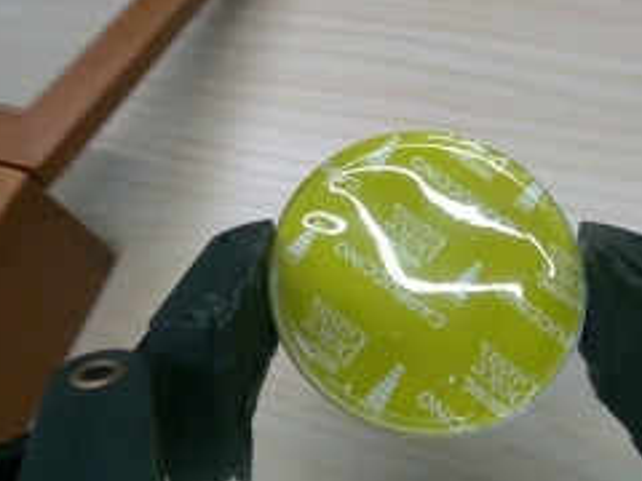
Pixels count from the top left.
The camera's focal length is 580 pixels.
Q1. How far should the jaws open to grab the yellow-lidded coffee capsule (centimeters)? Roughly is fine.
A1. Roughly 5cm.

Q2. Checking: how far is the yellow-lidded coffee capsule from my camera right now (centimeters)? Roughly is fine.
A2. Roughly 8cm.

